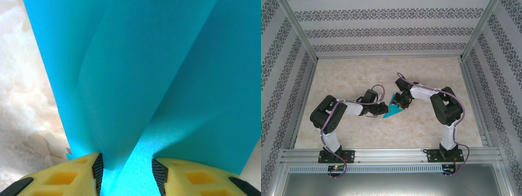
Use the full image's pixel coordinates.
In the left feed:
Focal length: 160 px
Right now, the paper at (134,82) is 5.1 centimeters from the gripper tips.
